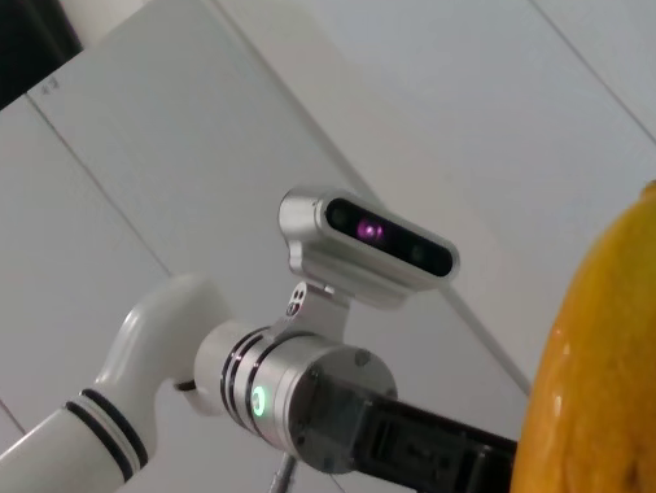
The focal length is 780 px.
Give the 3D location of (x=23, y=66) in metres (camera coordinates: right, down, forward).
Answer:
(-1.305, -0.775, 3.460)

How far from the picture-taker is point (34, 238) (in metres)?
1.33

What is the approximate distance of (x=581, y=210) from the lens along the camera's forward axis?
710 mm

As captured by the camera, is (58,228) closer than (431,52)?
No

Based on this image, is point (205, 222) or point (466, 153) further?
point (205, 222)

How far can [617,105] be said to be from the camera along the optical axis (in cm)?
57.1

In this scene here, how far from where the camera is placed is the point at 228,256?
1.32 m

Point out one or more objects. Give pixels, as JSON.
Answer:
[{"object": "banana", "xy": [628, 385]}]

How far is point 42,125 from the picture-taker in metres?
1.33

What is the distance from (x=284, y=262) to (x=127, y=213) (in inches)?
10.74

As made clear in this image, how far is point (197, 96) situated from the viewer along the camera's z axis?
131.9 cm

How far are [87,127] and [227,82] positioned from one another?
24.4 centimetres

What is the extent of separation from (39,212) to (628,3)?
3.525 feet

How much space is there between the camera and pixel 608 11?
0.52 m

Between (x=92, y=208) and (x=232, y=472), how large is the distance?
496 mm

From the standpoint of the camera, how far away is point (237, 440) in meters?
1.32

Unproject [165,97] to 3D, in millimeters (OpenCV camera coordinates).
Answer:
(-270, -248, 1322)
